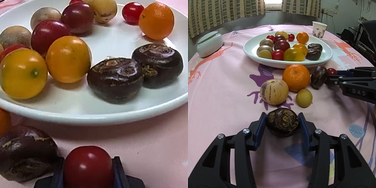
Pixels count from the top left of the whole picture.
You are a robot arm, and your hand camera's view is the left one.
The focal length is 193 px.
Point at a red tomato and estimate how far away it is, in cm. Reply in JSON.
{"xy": [88, 172], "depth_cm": 10.1}
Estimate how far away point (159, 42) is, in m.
0.204
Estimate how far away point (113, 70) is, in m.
0.136
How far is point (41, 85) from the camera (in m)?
0.134
